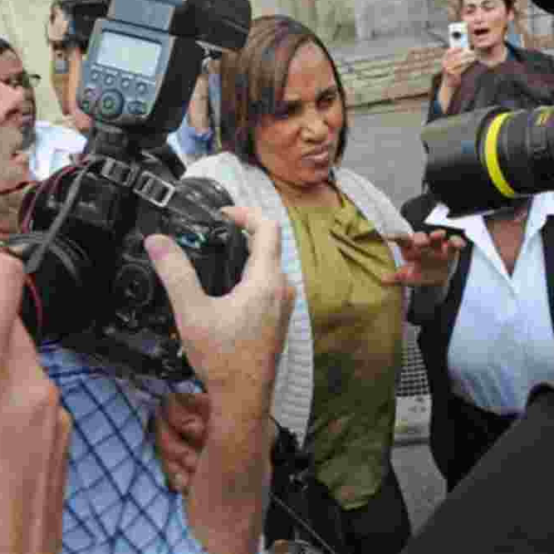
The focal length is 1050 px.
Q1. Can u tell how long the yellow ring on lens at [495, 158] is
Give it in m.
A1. 0.09

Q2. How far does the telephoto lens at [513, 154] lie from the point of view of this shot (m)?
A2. 1.23

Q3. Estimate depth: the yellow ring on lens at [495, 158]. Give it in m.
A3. 1.23

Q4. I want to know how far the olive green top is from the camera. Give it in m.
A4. 1.59

